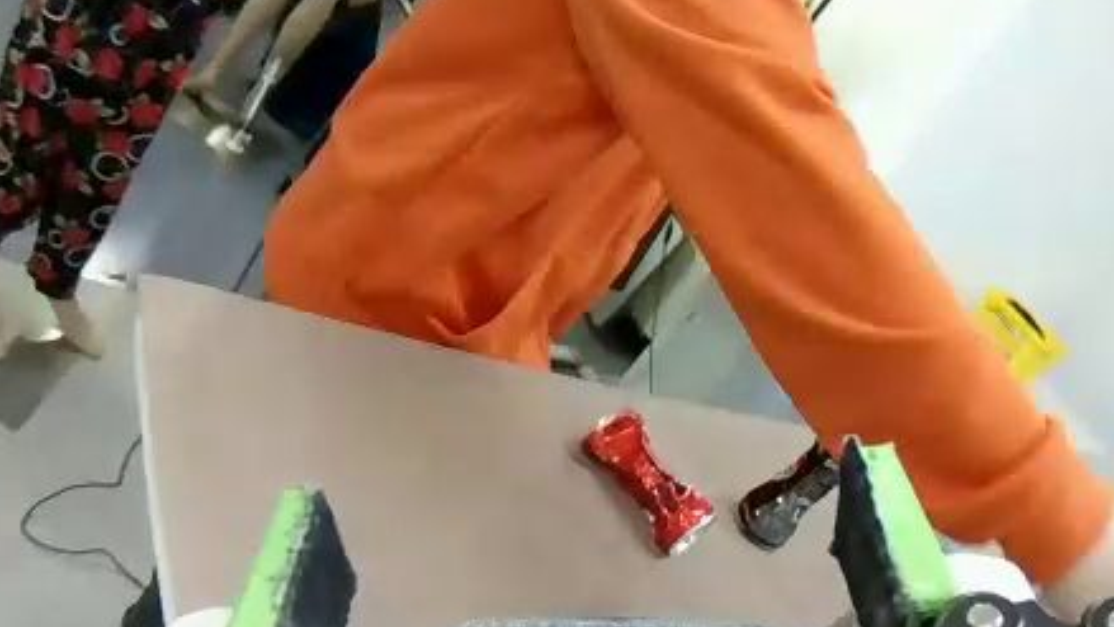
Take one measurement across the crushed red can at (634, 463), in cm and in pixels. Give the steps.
Actual size ~ 12.0 cm
Edges: (601, 421), (693, 538)
Apparent size = sqrt((693 - 601)**2 + (538 - 421)**2) = 149 px
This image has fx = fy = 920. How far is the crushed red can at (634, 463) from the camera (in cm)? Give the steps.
Depth = focal length * actual size / apparent size = 920 * 12.0 / 149 = 74.1 cm
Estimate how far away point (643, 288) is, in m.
3.092
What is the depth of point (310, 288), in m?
0.763
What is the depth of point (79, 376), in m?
1.467
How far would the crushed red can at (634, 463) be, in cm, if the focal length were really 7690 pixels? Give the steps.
Depth = focal length * actual size / apparent size = 7690 * 12.0 / 149 = 619.3 cm
